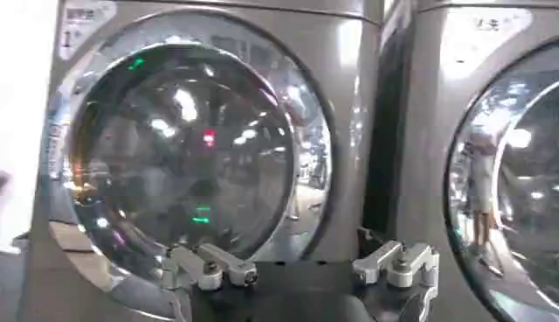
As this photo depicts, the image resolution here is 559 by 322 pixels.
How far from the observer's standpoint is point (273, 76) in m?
0.54

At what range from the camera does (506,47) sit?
49.8cm

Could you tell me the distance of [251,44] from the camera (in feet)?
1.77

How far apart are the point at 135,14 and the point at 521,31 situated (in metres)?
0.72

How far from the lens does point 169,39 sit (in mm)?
548

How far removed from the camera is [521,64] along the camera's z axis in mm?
498

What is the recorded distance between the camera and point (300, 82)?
0.54 meters

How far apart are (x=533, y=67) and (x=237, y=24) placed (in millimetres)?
529

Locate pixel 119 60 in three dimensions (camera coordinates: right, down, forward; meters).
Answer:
(-0.318, -0.205, 0.557)

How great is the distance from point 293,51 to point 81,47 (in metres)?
0.44

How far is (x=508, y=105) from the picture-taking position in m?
0.50

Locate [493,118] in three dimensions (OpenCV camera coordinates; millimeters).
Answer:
(366, -83, 497)

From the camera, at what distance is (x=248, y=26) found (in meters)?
0.54

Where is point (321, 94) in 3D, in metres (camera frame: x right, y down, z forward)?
(0.074, -0.136, 0.550)

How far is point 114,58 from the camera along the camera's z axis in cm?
55.8
